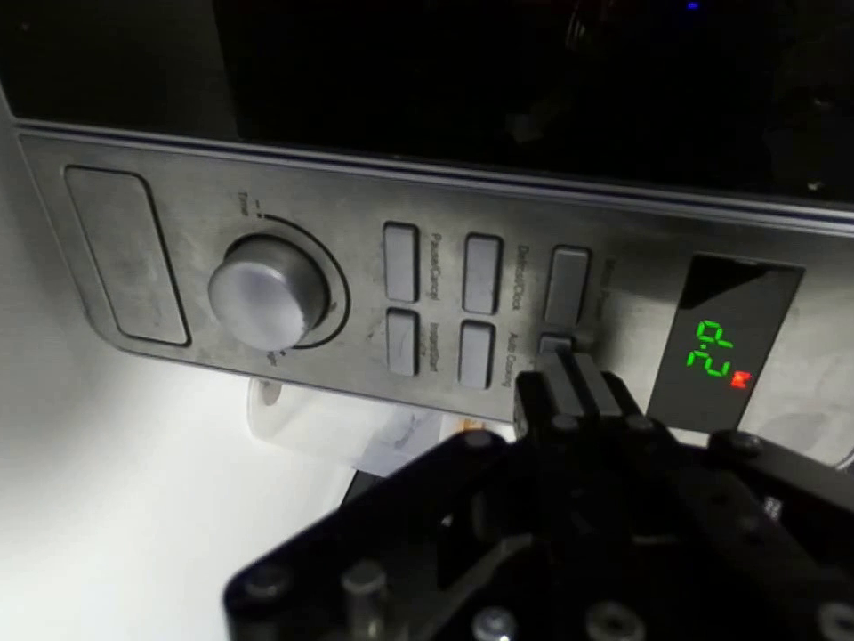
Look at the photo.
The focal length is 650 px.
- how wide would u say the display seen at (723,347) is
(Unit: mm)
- 24 millimetres
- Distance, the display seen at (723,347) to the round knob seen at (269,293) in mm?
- 117 millimetres
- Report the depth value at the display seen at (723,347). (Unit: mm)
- 159 millimetres
